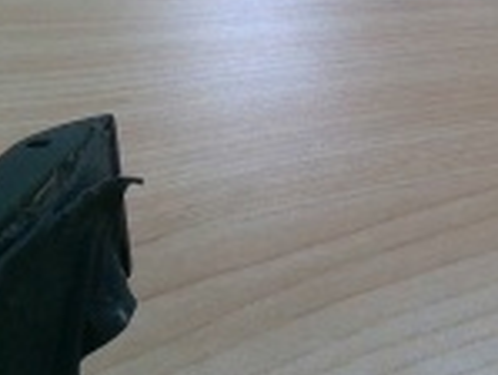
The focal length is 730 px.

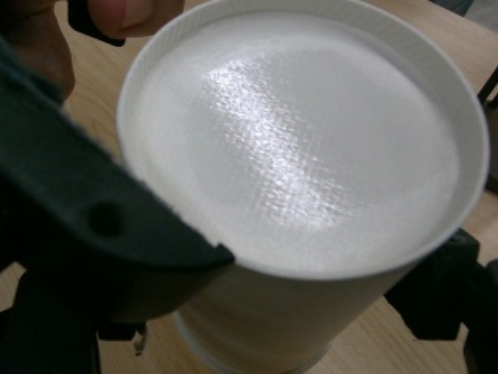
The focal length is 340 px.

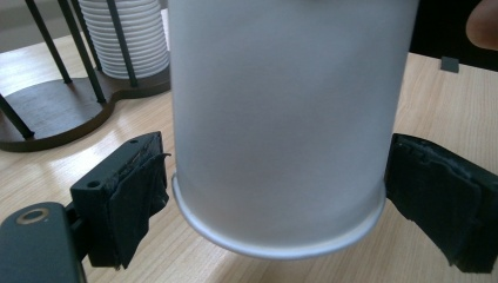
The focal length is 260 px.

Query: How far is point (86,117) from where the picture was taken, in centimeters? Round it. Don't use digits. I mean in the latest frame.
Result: Twenty-three centimetres.
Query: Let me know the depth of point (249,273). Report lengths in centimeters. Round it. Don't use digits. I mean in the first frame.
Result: Sixteen centimetres.
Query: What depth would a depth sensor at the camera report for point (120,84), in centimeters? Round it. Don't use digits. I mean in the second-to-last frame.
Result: Twenty-seven centimetres.
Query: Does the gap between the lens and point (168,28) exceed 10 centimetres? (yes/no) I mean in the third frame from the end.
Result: Yes.
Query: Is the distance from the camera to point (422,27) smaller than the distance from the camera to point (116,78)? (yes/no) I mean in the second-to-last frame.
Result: No.
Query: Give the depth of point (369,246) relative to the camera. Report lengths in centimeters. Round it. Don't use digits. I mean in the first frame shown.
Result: Sixteen centimetres.
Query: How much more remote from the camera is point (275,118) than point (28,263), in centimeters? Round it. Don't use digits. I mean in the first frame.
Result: Eleven centimetres.
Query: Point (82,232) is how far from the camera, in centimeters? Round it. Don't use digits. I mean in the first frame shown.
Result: Nine centimetres.
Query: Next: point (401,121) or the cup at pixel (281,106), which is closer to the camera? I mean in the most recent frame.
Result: The cup at pixel (281,106).
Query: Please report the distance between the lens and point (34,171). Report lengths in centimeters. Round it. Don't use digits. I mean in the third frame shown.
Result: Nineteen centimetres.
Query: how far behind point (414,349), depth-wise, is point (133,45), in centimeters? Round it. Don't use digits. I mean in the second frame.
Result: Fourteen centimetres.
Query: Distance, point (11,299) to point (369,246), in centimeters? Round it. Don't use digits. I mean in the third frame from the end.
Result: Ten centimetres.
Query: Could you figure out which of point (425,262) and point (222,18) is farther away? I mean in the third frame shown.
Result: Point (425,262).
